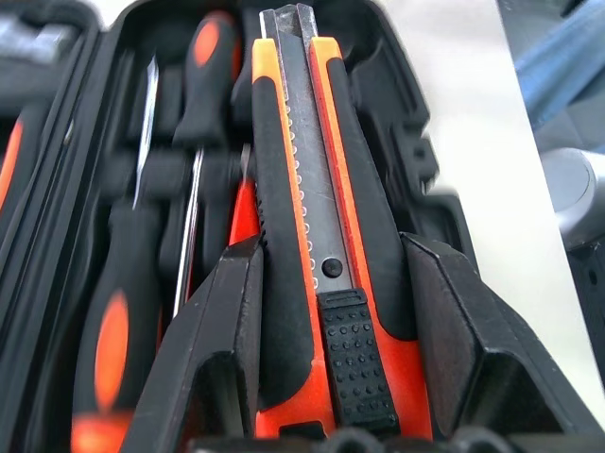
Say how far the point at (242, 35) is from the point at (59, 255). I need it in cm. 13.6
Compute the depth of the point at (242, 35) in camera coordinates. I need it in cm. 18.8
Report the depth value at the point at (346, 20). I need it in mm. 188
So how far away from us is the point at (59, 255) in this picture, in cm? 12.1
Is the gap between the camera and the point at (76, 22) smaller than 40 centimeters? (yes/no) Yes
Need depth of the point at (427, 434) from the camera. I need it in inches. 3.0
